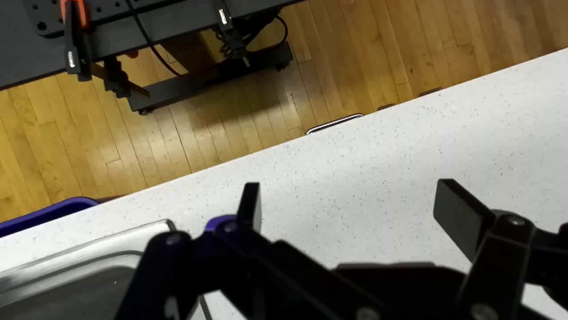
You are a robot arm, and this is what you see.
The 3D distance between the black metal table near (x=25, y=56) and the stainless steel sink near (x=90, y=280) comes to 30.1 cm.
